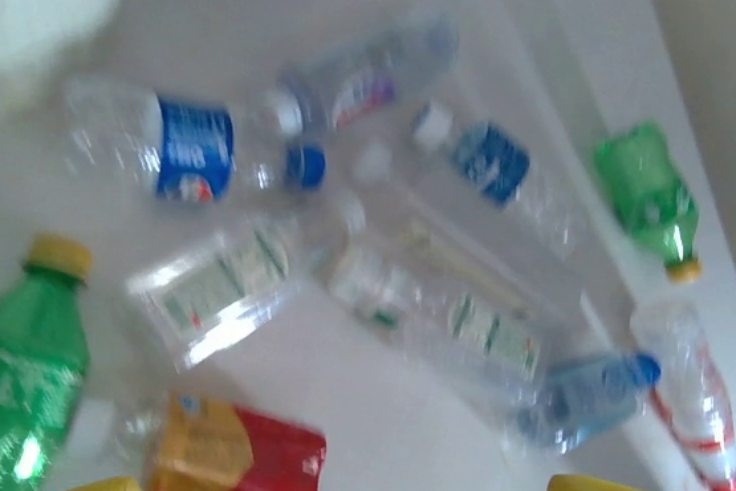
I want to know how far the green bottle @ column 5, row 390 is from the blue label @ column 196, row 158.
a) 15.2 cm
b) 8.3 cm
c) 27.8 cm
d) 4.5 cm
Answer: a
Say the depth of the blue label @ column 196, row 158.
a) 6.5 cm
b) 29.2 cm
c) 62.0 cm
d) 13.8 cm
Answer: b
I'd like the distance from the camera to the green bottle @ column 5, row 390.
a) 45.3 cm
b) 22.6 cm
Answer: b
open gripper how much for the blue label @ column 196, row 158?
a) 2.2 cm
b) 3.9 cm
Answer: b
